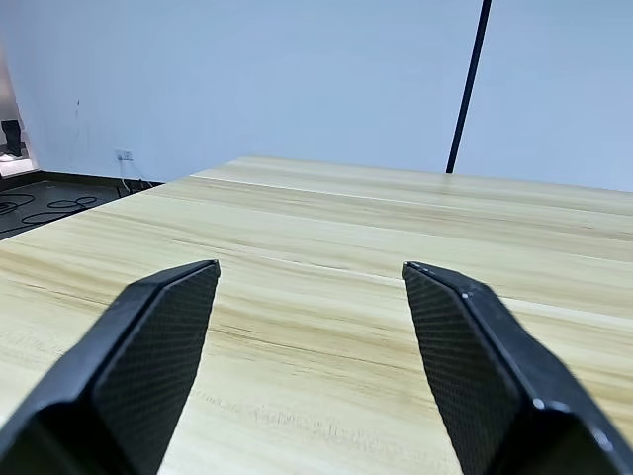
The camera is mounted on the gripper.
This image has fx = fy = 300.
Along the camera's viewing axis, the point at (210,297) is 9.7 centimeters out.
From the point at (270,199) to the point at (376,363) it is 34.7 centimeters.
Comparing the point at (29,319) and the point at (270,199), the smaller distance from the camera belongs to the point at (29,319).
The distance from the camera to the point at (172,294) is 7.2 centimeters.
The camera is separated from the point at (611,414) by 16.2 centimeters.
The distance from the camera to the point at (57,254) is 29.3 centimeters.
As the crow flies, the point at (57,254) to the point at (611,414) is 44.6 centimeters.
